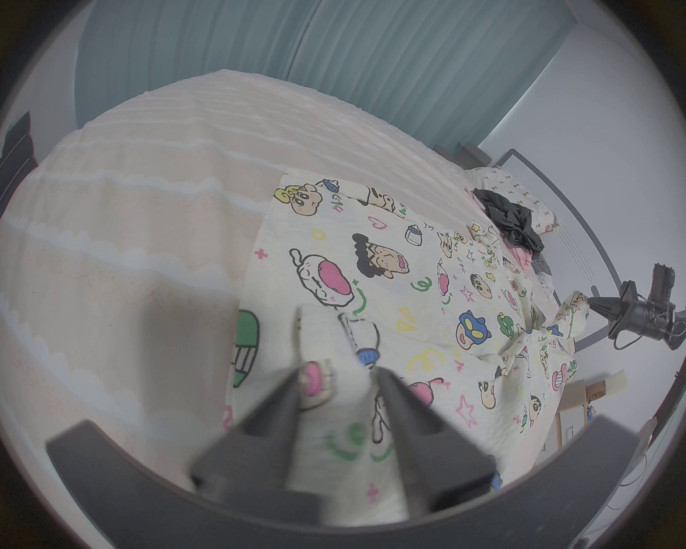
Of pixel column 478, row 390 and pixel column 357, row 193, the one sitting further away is pixel column 357, row 193.
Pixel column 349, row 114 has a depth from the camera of 0.51 meters.
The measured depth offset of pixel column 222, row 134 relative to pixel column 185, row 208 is 0.07 meters.
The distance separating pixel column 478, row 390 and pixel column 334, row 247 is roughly 0.16 meters.
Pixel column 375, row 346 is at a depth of 0.08 meters.
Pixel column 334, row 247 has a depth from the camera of 0.15 meters.
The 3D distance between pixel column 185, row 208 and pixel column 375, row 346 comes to 0.16 meters.
